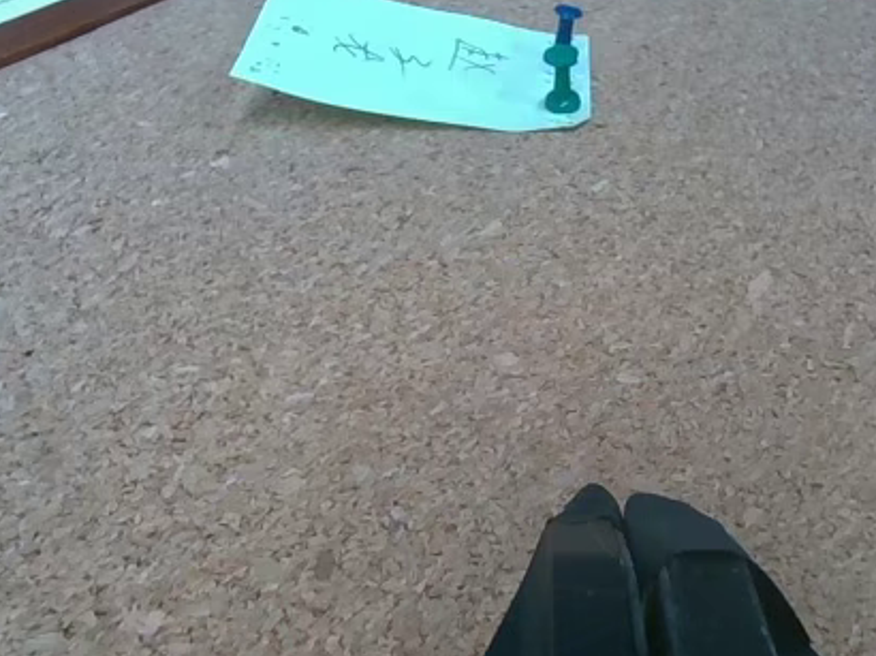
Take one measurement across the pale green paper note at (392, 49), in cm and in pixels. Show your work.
Actual size ≈ 7.8 cm
Edge pixels: (251, 31), (590, 76)
Size in the image = √((590 - 251)² + (76 - 31)²) = 342 px
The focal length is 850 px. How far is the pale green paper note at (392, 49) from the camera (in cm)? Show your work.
Depth = focal length · actual size / size in the image = 850 · 7.8 / 342 = 19.4 cm
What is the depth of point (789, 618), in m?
0.083
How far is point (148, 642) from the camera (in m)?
0.100
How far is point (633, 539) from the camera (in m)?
0.089
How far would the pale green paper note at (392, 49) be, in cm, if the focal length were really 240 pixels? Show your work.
Depth = focal length · actual size / size in the image = 240 · 7.8 / 342 = 5.5 cm
